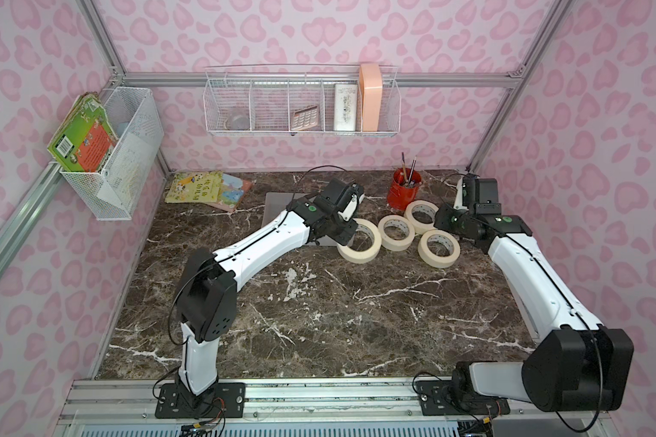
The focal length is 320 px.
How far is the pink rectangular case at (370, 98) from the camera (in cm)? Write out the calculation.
Opposite edges: (370, 64), (370, 131)
Physical span: about 18.1 cm
Span in pixels = 131 - 64 = 67 px
Distance from the camera = focal length * physical span / span in pixels = 320 * 18.1 / 67 = 86.4 cm
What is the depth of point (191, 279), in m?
0.501
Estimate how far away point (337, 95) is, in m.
0.941
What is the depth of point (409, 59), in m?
0.955
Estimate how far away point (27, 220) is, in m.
0.621
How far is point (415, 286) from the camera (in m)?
0.935
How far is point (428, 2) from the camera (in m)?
0.837
